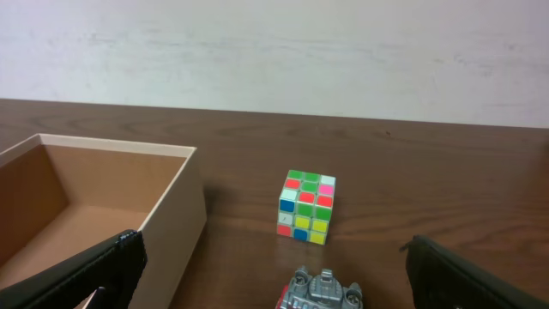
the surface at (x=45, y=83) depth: 63.9 cm
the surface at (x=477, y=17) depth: 50.3 cm
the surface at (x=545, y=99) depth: 56.7 cm
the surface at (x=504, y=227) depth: 33.6 cm
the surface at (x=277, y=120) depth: 59.1 cm
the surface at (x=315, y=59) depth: 56.2 cm
